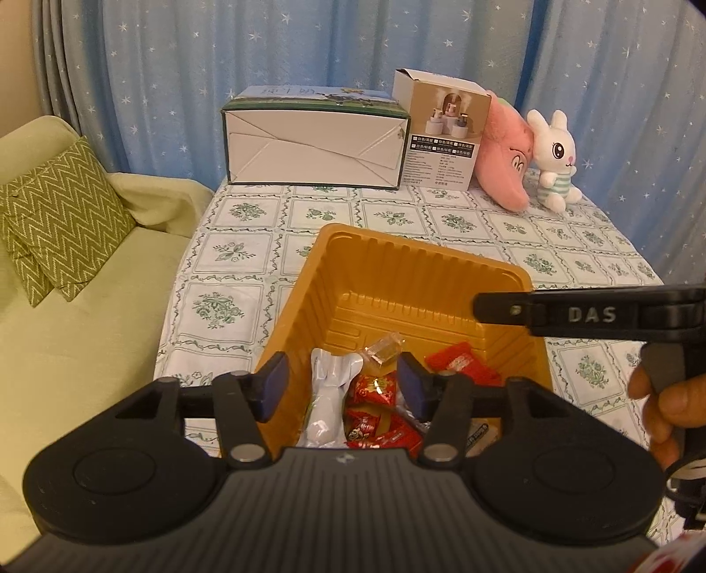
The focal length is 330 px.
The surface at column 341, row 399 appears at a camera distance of twenty-three centimetres.
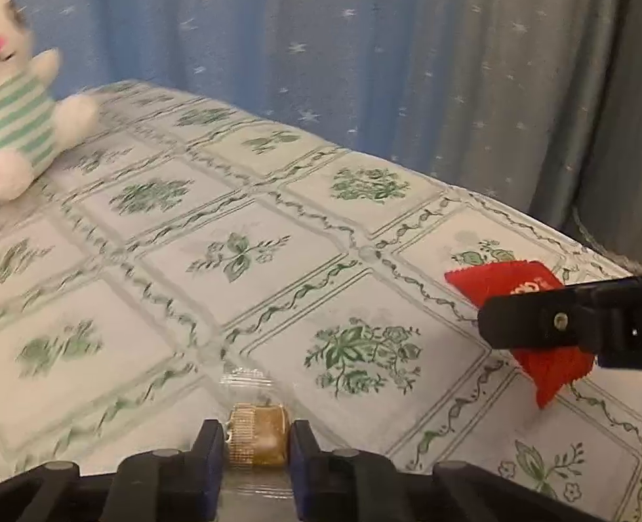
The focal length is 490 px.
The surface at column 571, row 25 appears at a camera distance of eighty-four centimetres.
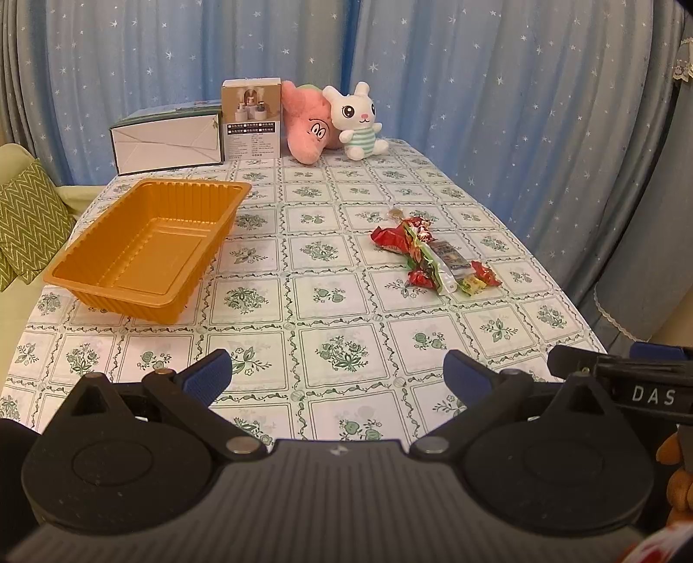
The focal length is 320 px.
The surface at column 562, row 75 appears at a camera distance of seventy-three centimetres.
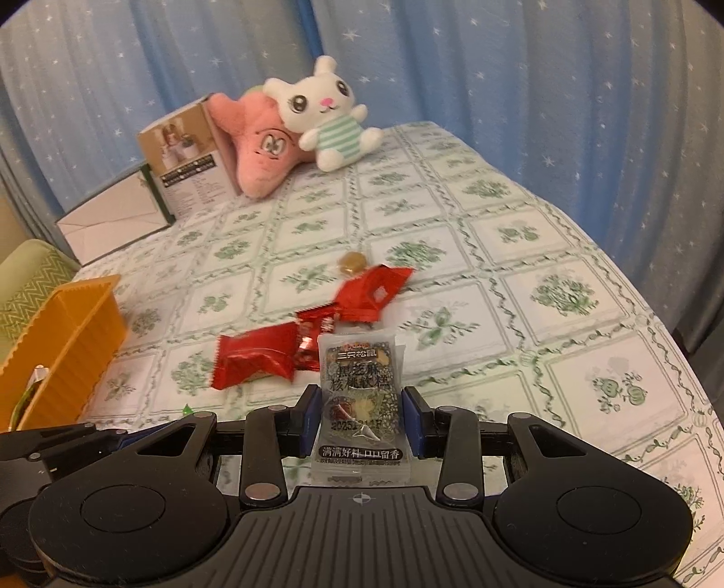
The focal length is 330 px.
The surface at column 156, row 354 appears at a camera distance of twenty-nine centimetres.
